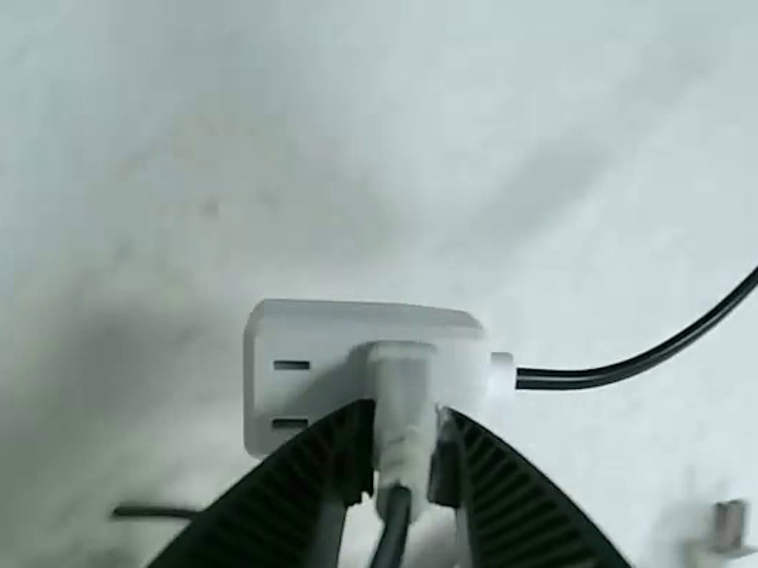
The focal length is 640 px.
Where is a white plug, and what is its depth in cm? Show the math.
Position in the image: (398, 372)
Edge pixels: (374, 432), (436, 431)
Apparent size = sqrt((436 - 374)**2 + (432 - 431)**2) = 62 px
True size ~ 1.3 cm
Depth = focal length * true size / apparent size = 640 * 1.3 / 62 = 13.4 cm
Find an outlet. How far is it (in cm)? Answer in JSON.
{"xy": [304, 364], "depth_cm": 14.4}
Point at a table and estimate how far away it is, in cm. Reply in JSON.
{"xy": [182, 141], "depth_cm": 20.0}
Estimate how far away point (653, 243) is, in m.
0.227
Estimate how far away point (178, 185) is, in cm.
19.9
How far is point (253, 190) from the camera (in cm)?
20.3
